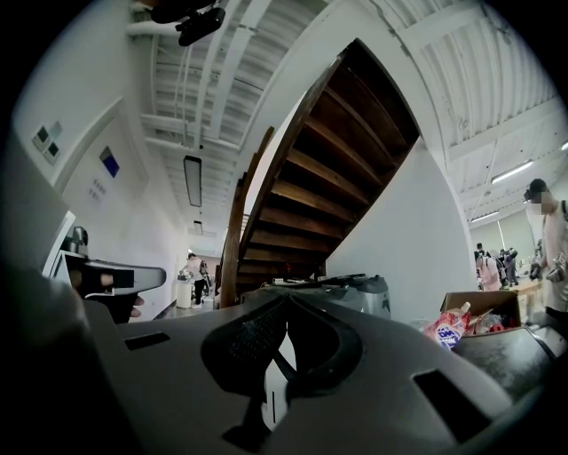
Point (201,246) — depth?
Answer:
14.5 feet
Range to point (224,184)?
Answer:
7.6 feet
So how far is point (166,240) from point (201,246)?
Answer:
6.2 feet
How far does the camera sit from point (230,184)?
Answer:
7.5 feet
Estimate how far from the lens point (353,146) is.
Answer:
3.7 feet
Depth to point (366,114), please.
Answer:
3.0 feet
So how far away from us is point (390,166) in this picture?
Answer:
4.3 feet
